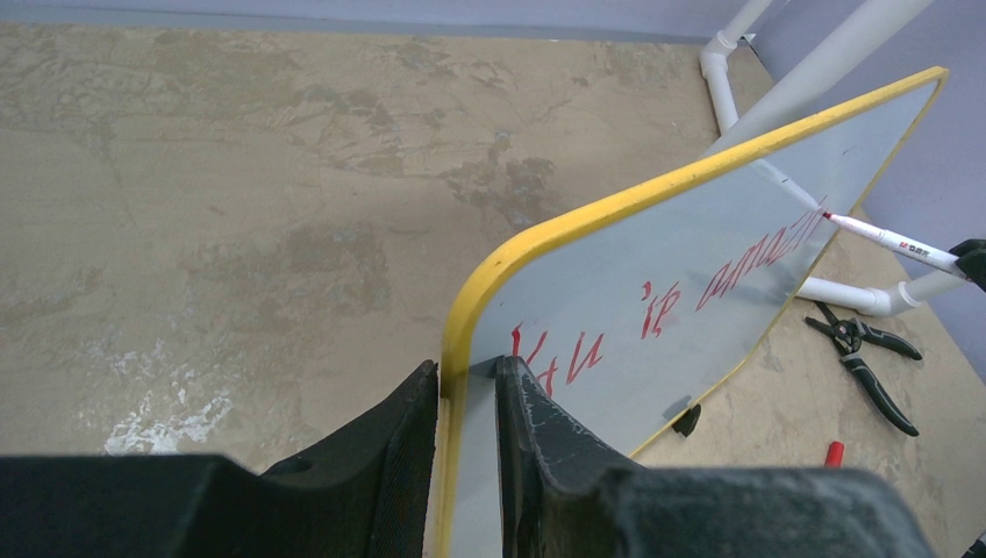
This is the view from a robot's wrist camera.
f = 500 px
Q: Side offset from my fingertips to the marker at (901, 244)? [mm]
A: Right 243 millimeters
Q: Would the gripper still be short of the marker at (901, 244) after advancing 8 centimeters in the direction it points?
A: Yes
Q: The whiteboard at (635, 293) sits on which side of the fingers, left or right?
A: Right
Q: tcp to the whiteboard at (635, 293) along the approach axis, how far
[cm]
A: About 4.1 centimeters
